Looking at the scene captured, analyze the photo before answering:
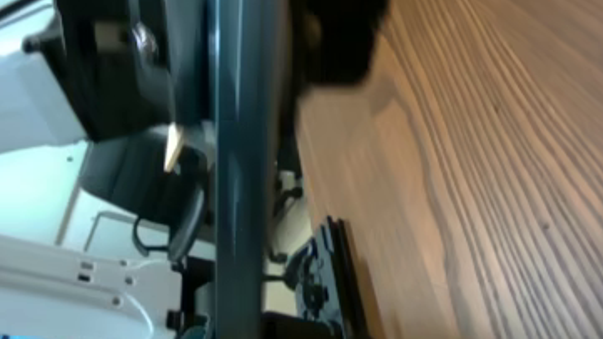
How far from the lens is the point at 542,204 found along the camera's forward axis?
33.1 centimetres

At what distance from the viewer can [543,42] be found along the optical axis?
1.206 feet

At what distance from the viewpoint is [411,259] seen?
0.431 m

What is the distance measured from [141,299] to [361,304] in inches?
7.85

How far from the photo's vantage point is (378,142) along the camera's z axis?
529mm

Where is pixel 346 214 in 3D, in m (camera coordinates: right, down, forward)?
(0.044, 0.045, 0.545)

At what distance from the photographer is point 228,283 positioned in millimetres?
80

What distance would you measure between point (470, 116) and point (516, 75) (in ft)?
0.154

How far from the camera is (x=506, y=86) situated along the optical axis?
1.272 ft

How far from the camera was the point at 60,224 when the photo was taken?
9.739 feet

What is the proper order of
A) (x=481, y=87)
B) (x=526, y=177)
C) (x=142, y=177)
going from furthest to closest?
1. (x=142, y=177)
2. (x=481, y=87)
3. (x=526, y=177)

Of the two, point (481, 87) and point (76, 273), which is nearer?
point (76, 273)

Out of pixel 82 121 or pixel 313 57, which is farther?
pixel 82 121

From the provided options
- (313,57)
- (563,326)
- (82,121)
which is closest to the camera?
(313,57)

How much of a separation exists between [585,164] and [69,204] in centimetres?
299.1

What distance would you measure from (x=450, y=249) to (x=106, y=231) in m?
2.864

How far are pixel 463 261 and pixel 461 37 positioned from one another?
19.2cm

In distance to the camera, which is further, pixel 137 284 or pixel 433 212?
pixel 433 212

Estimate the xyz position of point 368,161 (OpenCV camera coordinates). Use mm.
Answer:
(65, -9, 537)

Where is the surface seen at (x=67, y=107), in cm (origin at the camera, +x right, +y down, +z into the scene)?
(-10.8, -2.9, 24.5)

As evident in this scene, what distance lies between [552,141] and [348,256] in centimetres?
23.1

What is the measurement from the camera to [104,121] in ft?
0.812

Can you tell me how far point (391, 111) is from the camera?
0.524m
